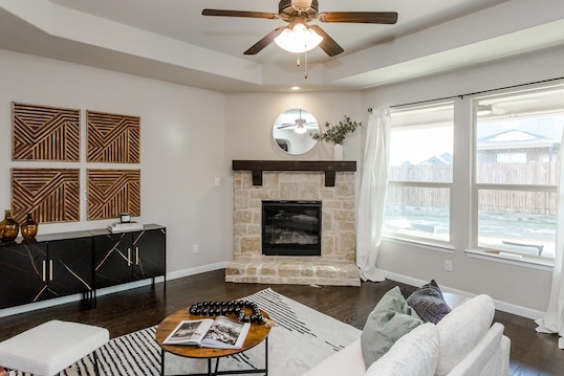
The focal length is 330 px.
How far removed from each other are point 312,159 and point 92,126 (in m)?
2.79

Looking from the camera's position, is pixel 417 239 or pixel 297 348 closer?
pixel 297 348

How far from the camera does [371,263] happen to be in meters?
4.41

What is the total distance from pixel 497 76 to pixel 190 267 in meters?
4.35

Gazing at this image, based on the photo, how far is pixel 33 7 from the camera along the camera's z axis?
265 centimetres

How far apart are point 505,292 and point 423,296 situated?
2.22m

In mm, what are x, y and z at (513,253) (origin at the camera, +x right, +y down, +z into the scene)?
(2397, 682, 3483)

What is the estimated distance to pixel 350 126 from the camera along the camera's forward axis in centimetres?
460

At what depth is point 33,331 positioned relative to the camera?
2063 millimetres

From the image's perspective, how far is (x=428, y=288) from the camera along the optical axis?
6.43 ft

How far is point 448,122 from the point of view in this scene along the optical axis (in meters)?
3.97

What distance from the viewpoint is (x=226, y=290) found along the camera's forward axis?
158 inches

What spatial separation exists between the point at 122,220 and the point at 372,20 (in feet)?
10.9

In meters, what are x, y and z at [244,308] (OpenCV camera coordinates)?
(-0.27, 0.87, 2.45)

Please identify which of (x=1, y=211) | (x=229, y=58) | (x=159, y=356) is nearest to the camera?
(x=159, y=356)

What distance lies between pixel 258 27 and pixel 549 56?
9.11ft

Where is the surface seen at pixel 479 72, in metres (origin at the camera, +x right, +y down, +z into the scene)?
(2.14, -1.25, 3.57)

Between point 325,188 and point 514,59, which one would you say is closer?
point 514,59

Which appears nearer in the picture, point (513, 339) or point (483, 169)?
point (513, 339)

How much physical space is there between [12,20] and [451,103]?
14.1 ft

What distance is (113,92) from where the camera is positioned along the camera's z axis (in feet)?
12.9

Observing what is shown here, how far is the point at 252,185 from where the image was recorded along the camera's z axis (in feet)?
15.6

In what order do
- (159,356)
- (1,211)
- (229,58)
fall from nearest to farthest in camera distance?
1. (159,356)
2. (1,211)
3. (229,58)
